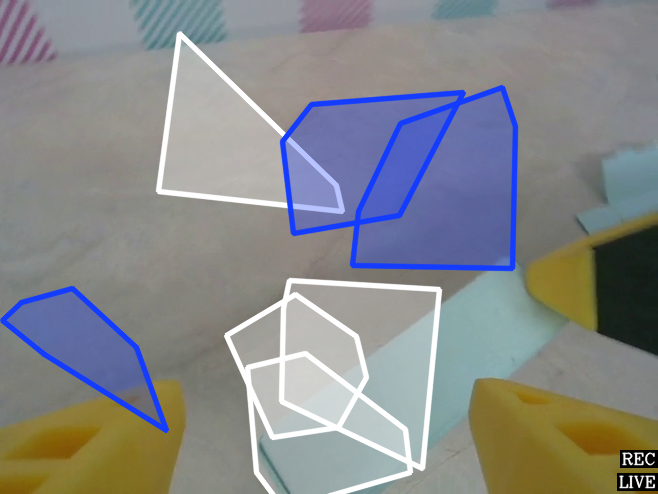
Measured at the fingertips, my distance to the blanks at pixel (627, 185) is 40 cm.
